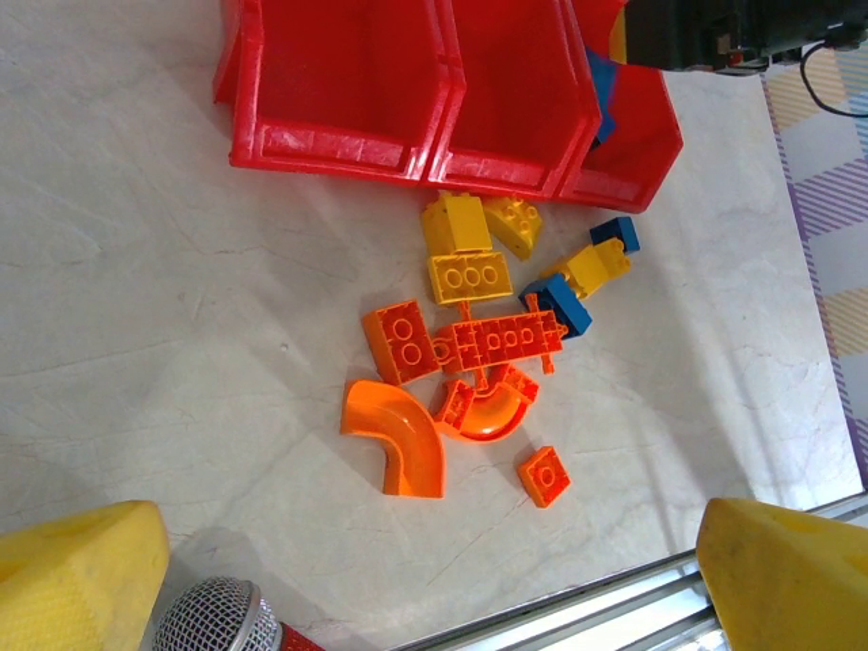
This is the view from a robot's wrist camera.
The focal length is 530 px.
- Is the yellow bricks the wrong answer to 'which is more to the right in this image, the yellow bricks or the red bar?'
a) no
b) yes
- a
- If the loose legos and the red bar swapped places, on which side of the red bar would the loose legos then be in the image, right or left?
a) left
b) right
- a
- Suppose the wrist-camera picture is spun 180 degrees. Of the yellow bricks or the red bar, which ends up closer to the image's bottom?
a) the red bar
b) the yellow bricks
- b
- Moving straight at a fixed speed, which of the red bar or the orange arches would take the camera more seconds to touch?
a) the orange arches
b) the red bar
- a
